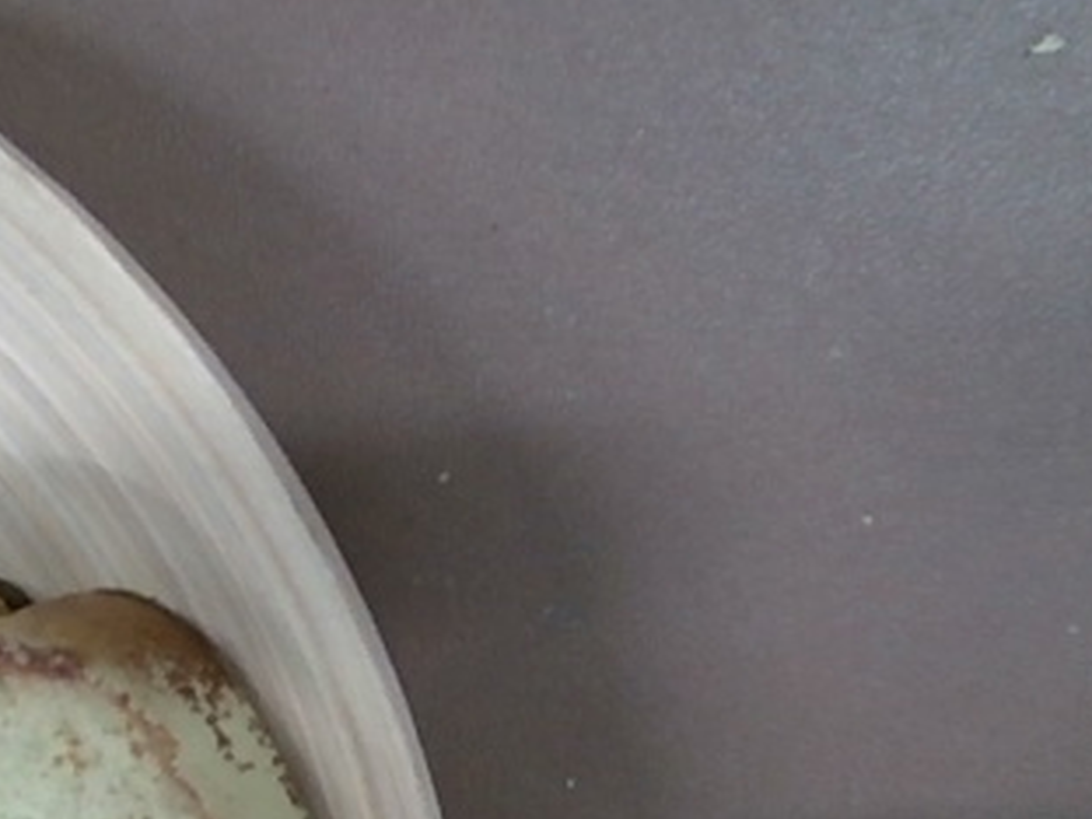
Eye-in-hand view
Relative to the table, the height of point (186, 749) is 5 cm.
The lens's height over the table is 19 cm.
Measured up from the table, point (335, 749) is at 4 cm.
